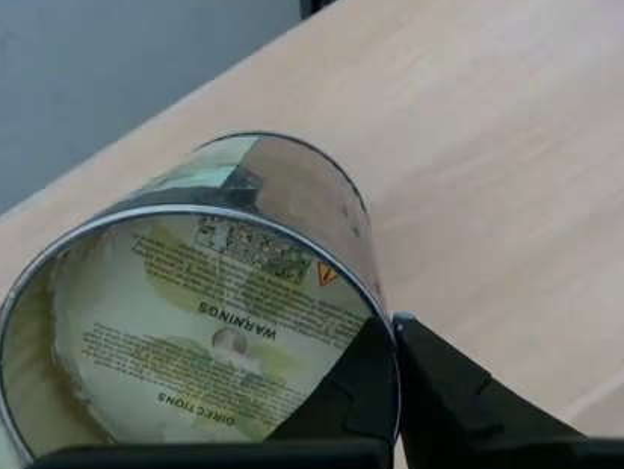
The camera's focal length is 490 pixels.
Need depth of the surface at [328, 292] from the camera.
11.8 cm
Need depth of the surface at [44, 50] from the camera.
117.0 cm
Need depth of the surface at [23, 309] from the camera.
10.7 cm
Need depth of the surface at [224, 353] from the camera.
12.3 cm
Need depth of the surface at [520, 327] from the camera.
19.6 cm
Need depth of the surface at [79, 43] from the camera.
116.8 cm
